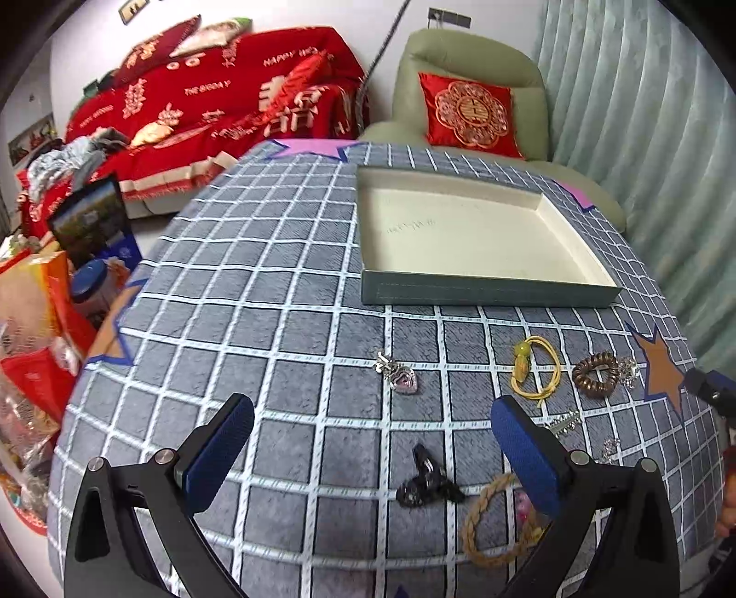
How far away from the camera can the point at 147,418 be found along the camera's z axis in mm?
141

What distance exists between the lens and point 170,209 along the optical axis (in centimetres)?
100.1

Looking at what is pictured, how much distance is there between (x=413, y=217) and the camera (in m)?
0.305

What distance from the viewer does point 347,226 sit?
0.291 m

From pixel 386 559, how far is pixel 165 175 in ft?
4.406

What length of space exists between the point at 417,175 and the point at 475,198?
9.3 centimetres

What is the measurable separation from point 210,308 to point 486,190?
1.221ft

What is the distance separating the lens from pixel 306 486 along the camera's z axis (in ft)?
0.441

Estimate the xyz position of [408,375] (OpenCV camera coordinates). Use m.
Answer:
(0.024, 0.039, 0.184)

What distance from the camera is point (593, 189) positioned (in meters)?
0.723

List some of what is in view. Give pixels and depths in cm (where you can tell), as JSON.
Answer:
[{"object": "braided tan rope bracelet", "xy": [488, 525]}, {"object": "yellow cord bracelet", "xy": [536, 373]}, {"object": "grey checked tablecloth", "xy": [258, 322], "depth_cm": 20.2}, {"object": "silver heart pendant", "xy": [400, 377], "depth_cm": 18.2}, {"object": "brown coiled hair tie", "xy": [596, 375]}, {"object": "silver hair pin", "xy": [564, 421], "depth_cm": 16.0}]

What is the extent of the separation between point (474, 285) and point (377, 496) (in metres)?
0.162

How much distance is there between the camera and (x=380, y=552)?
0.370ft

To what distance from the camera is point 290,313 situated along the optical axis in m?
0.210

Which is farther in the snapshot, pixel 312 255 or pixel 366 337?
pixel 312 255

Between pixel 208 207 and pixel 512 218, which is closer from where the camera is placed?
pixel 208 207

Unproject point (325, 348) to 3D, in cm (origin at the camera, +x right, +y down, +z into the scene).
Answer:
(-3.2, 2.3, 19.3)

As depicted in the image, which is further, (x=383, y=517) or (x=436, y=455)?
(x=436, y=455)
